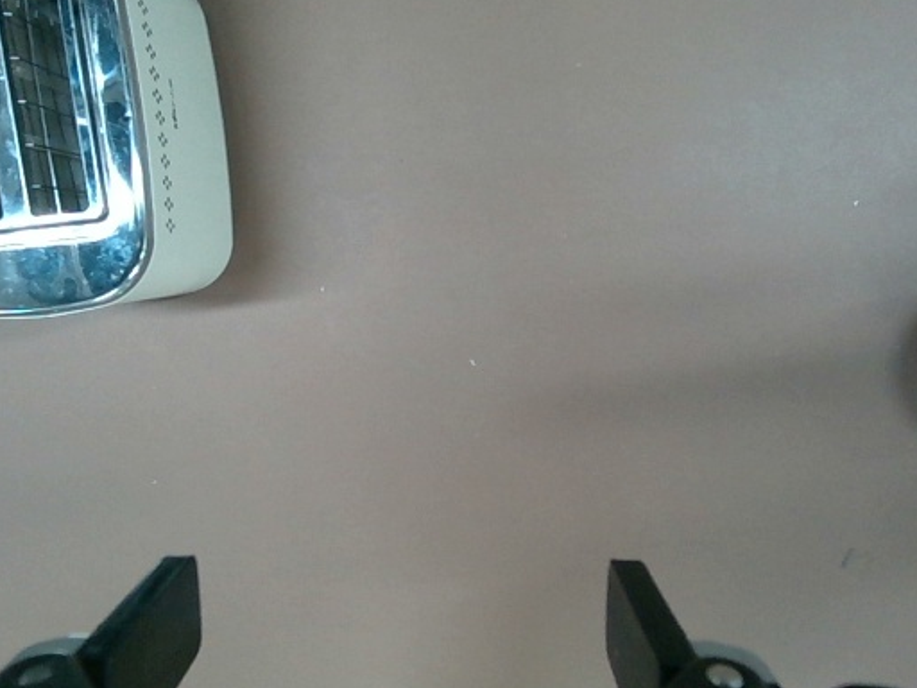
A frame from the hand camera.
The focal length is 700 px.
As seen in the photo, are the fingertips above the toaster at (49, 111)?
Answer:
no
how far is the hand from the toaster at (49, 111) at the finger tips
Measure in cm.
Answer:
40.6 centimeters
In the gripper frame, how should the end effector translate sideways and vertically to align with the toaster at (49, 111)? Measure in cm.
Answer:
left: 23.6 centimeters, up: 17.9 centimeters
